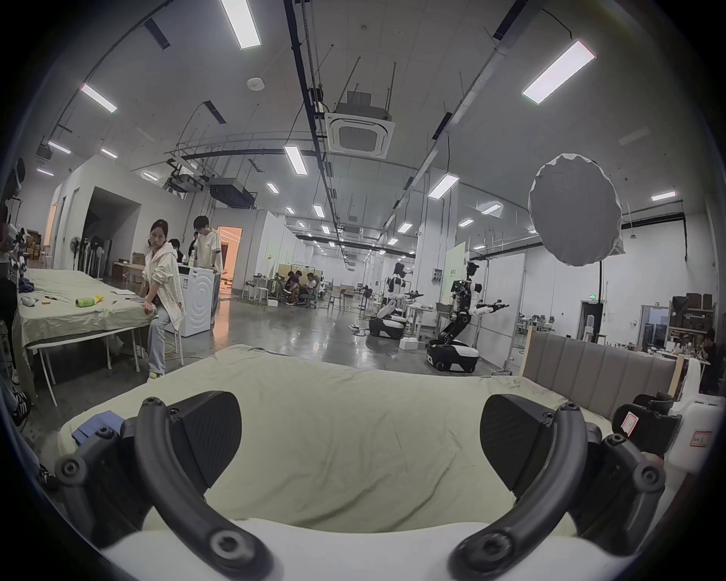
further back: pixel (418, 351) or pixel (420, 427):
pixel (418, 351)
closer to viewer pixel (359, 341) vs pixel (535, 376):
pixel (535, 376)
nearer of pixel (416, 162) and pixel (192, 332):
pixel (192, 332)
